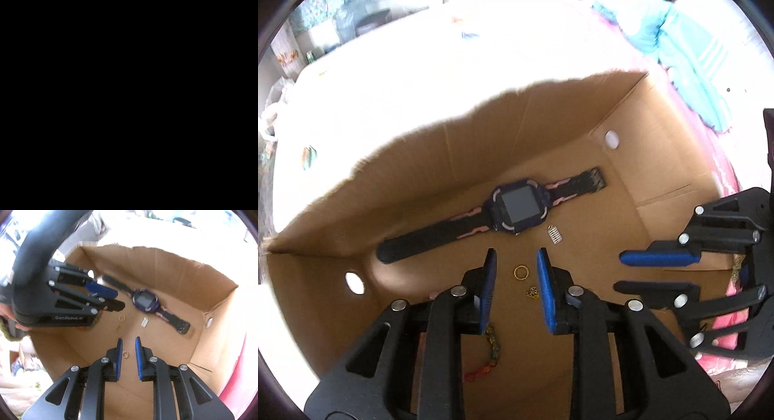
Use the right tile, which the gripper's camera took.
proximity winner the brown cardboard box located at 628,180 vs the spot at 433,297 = spot at 433,297
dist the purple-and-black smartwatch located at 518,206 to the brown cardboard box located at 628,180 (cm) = 13
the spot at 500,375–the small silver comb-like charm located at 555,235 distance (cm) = 14
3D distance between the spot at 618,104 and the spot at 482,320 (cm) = 20
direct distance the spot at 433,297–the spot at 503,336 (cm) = 7
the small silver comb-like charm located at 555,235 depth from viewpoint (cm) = 17
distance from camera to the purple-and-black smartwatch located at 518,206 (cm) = 15
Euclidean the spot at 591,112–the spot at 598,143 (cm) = 6
